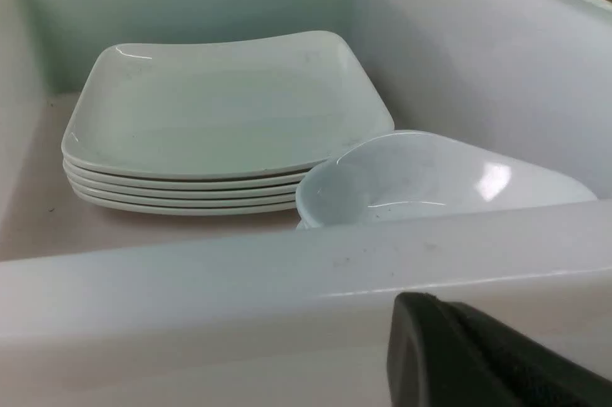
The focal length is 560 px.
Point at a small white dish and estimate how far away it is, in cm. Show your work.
Position in the image: (237, 109)
Edges: (70, 118), (380, 97)
Apparent size = √((380 - 70)² + (118 - 97)²) = 311 px
Real size ≈ 23.0 cm
Depth = focal length · real size / apparent size = 560 · 23.0 / 311 = 41.4 cm
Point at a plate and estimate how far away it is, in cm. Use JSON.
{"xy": [123, 206], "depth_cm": 37.2}
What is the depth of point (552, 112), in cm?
30.9
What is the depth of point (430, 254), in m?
0.142
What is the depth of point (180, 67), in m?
0.512
